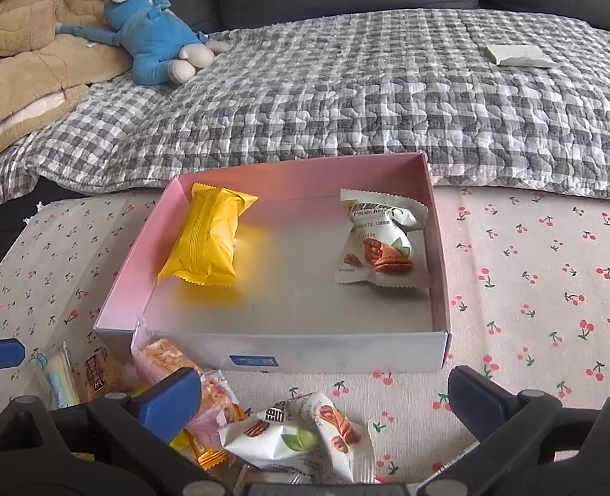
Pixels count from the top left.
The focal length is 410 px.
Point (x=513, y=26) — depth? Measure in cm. 57.0 centimetres
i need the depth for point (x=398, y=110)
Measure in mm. 398 millimetres
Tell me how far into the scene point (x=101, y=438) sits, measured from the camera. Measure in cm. 7.6 centimetres
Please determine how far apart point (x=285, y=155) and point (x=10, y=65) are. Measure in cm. 69.1 centimetres
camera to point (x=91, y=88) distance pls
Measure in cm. 69.8 centimetres
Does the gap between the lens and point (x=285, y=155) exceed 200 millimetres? yes
